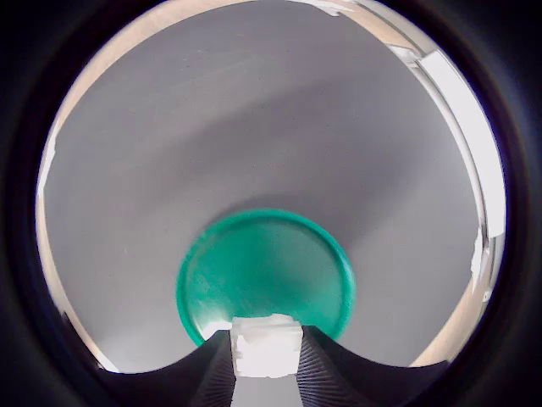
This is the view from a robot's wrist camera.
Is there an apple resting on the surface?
No, there is not.

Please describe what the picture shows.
The picture shows a round green object resembling a lid on a grey surface, with dark gripper fingers and a white block-like item at the bottom edge.

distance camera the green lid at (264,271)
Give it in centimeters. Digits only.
10.5

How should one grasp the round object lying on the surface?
It should be grasped gently by its rim.

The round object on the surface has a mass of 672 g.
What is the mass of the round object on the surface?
672 g

